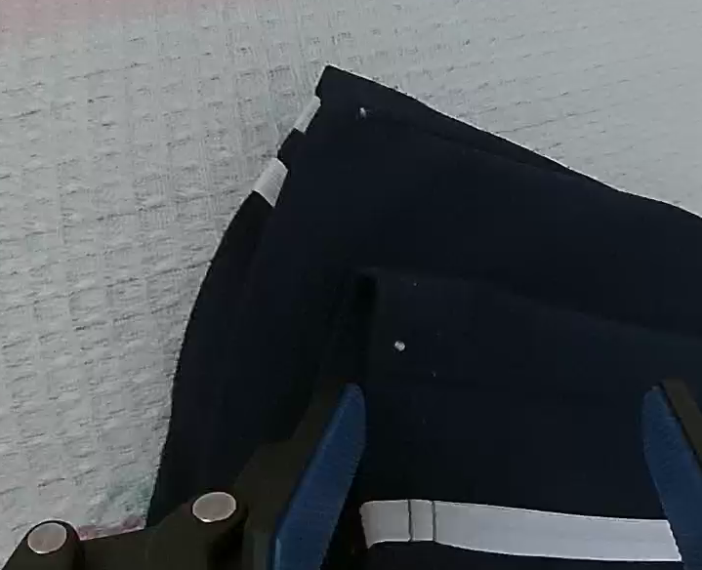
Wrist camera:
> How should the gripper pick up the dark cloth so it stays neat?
Pinch all the layers together gently and lift slowly so they don't slide apart.
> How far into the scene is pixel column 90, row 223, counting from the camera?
around 17.3 cm
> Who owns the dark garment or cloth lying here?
Can't tell from the photo.
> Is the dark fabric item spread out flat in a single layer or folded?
It looks folded, with several layers lying on top of each other.
